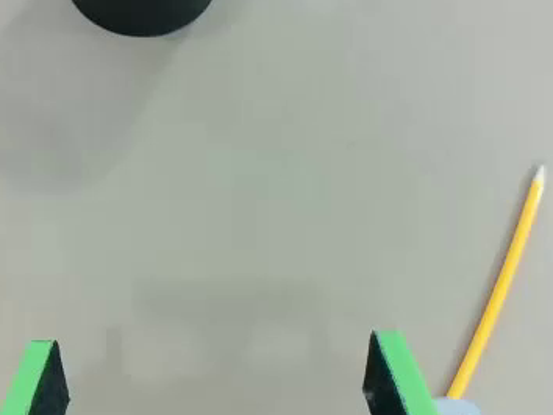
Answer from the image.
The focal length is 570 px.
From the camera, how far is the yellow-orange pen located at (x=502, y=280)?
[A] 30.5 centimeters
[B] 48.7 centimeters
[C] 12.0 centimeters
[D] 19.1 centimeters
A
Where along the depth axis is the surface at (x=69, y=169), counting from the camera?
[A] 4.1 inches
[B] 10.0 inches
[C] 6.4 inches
B
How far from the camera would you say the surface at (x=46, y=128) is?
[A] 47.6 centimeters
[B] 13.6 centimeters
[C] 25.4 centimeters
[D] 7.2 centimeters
C
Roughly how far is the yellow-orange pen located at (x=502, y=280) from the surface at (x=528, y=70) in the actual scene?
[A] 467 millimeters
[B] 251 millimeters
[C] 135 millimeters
C
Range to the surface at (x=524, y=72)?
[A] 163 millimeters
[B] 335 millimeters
B
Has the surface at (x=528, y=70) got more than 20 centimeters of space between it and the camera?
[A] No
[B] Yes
B
